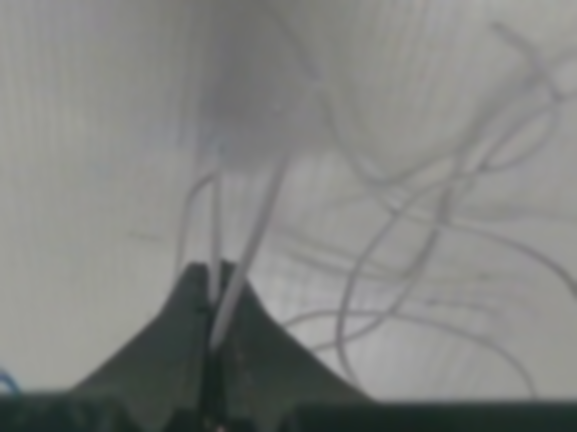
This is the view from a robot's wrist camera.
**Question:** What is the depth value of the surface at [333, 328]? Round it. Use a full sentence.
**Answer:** The depth of the surface at [333, 328] is 20 centimeters.

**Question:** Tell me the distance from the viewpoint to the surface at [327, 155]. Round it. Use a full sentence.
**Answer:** The distance from the camera to the surface at [327, 155] comes out to 17 centimeters.

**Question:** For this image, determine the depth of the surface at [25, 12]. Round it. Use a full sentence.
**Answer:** The depth of the surface at [25, 12] is 15 centimeters.

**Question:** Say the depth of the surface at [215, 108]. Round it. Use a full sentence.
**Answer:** The surface at [215, 108] is at a depth of 16 centimeters.

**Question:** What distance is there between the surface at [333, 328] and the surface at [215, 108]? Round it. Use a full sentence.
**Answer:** The estimated distance from the surface at [215, 108] to the surface at [333, 328] is 8 centimeters.

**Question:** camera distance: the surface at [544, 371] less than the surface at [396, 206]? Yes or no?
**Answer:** no

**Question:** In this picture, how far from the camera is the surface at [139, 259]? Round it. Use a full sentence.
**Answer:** In this image, the depth of the surface at [139, 259] is roughly 19 centimeters.

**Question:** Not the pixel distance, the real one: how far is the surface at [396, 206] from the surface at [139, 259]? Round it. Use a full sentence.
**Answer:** The direct distance between the surface at [396, 206] and the surface at [139, 259] works out to 7 centimeters.

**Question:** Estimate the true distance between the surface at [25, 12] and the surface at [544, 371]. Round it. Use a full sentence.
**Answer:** The vector from the surface at [25, 12] to the surface at [544, 371] has a length of 18 centimeters.

